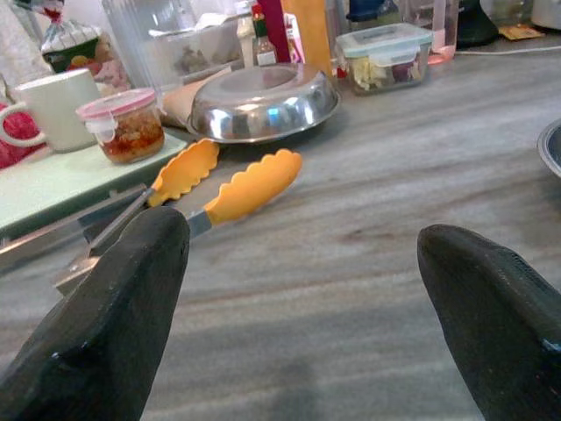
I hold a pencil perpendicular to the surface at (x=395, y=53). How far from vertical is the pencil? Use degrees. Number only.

84

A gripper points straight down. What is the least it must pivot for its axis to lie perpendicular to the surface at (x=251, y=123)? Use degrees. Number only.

55

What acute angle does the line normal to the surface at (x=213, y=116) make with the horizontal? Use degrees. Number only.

39

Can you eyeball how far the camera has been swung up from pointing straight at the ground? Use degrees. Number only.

58

